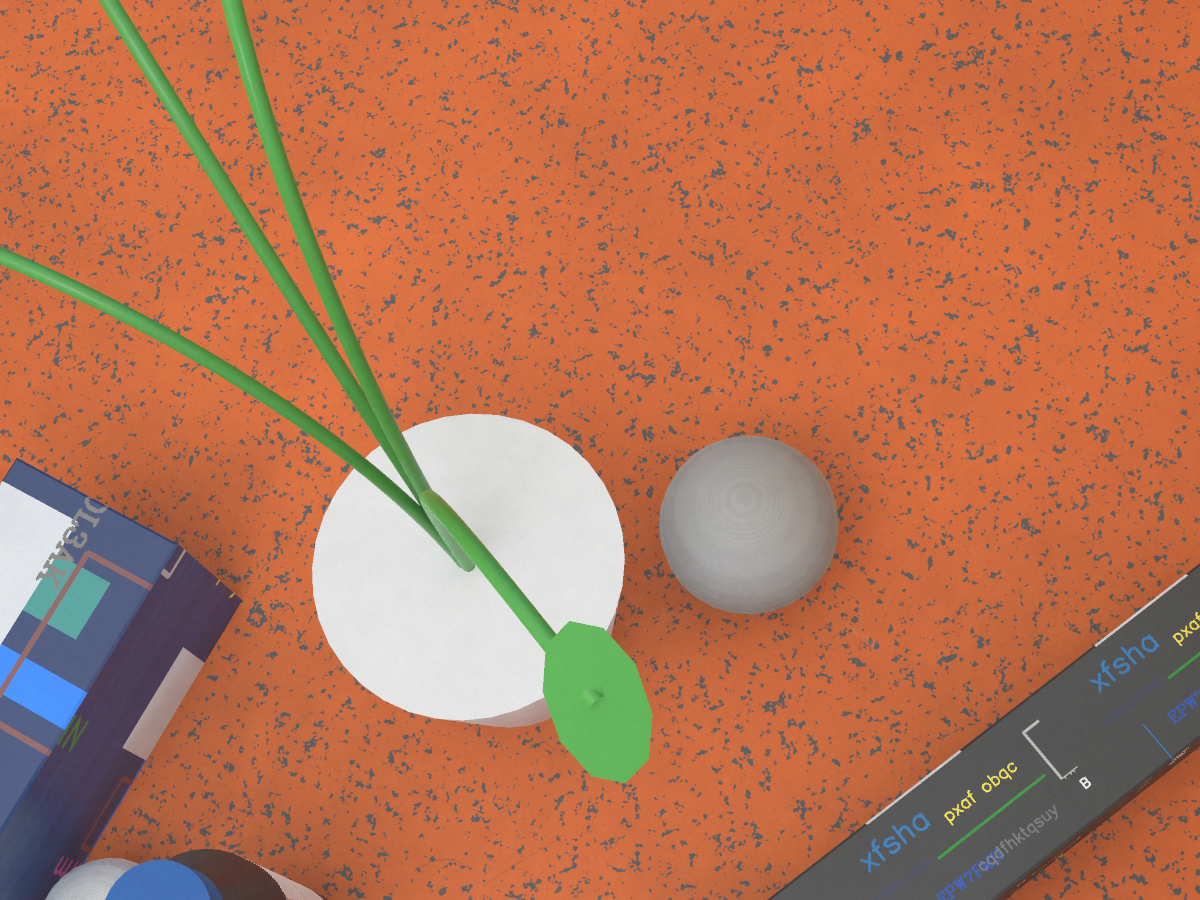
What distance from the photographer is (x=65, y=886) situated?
0.651m

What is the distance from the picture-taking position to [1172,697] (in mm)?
627

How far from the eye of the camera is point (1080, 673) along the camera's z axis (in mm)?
632

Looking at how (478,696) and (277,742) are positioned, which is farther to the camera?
(277,742)

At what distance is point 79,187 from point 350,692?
21.8 centimetres

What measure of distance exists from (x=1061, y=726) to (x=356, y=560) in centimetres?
21.5

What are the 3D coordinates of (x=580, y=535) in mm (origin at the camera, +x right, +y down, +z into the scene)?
(-6, 25, 618)

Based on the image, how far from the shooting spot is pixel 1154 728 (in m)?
0.624

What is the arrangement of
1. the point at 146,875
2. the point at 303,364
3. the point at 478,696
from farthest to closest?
the point at 303,364
the point at 478,696
the point at 146,875

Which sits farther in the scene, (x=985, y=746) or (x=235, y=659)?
(x=235, y=659)

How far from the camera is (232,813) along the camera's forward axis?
690 millimetres

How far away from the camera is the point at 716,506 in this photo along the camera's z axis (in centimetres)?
64.5

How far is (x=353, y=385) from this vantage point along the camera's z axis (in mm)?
528

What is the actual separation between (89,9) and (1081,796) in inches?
18.16

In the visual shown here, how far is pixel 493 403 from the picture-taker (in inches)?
28.52

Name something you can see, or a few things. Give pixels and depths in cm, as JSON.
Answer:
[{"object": "ball", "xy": [748, 525], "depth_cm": 64.2}]

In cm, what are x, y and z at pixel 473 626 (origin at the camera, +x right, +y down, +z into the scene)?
(-3.7, 5.1, 61.3)
